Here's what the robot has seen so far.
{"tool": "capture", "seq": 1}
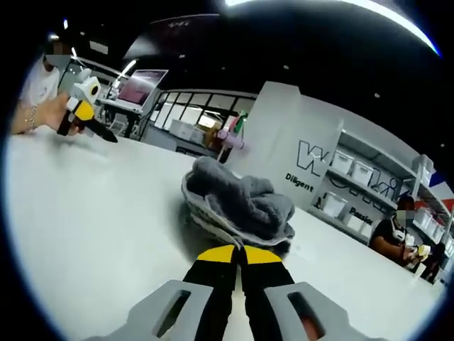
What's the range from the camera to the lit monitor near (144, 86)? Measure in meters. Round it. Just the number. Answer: 0.6
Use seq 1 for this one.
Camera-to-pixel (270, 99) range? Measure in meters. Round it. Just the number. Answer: 2.6
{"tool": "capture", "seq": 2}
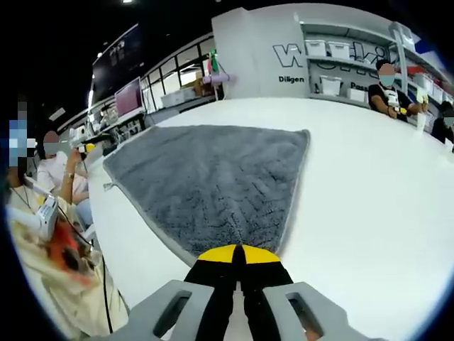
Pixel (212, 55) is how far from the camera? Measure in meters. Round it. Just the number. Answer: 2.0
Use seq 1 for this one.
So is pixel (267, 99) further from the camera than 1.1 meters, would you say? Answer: Yes.
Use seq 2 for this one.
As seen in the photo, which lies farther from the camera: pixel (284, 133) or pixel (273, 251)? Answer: pixel (284, 133)
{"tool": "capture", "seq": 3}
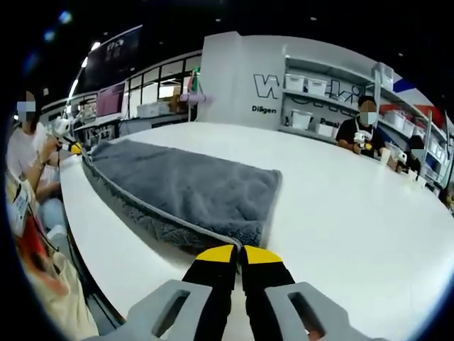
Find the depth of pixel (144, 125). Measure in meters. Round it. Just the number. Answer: 2.1
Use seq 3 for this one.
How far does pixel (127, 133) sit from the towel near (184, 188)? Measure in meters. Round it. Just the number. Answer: 3.1
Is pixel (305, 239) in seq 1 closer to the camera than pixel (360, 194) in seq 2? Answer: No.
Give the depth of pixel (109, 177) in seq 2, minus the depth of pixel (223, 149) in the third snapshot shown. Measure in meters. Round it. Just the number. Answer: -0.2
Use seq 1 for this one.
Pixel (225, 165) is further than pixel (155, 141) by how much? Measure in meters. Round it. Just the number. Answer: 0.6
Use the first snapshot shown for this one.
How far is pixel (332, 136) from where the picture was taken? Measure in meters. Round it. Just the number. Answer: 2.1
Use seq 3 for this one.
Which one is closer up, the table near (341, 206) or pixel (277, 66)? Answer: table near (341, 206)
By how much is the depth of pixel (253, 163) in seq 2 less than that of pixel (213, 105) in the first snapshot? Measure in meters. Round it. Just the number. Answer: 4.0
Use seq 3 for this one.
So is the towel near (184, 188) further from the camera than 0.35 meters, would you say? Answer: No.
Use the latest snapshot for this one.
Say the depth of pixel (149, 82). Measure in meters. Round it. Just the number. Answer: 3.8
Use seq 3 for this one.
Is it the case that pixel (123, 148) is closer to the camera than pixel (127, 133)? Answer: Yes.
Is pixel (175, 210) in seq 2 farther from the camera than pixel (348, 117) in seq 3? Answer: No.
